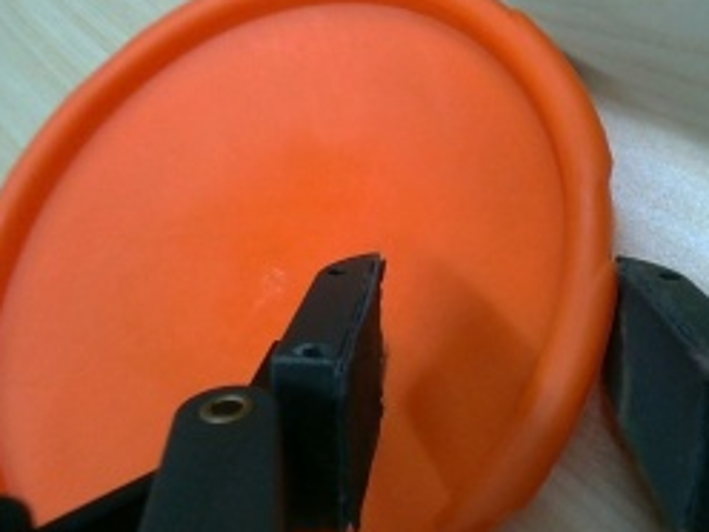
Please tell me whether the orange plate located at (255, 201) or point (470, 501) is farther from the camera.
A: point (470, 501) B: the orange plate located at (255, 201)

B

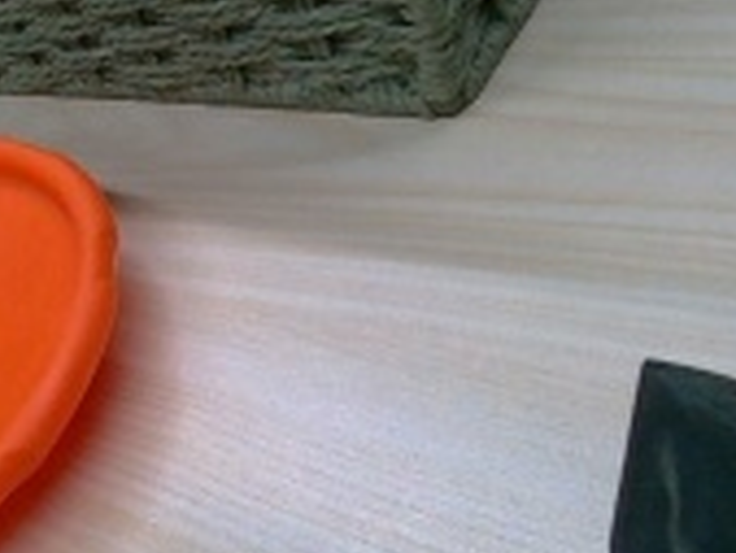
Please tell me whether point (172, 193) or point (298, 433) is farther from the camera.
A: point (298, 433) B: point (172, 193)

B

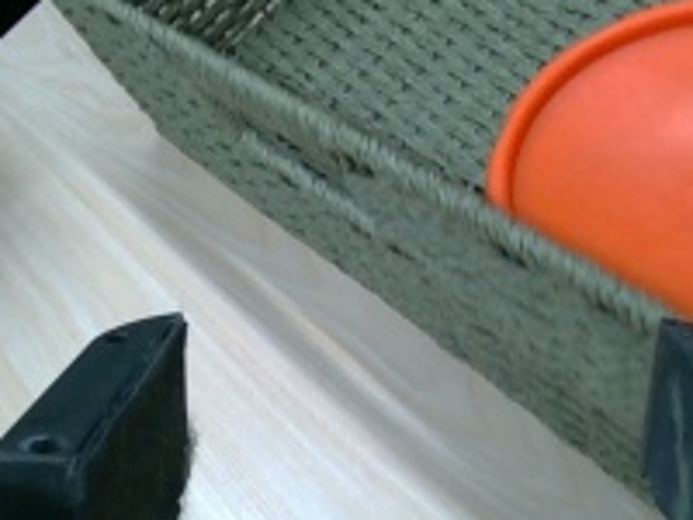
Please tell me whether point (272, 313) or point (663, 334) is farther from the camera.
A: point (663, 334) B: point (272, 313)

B

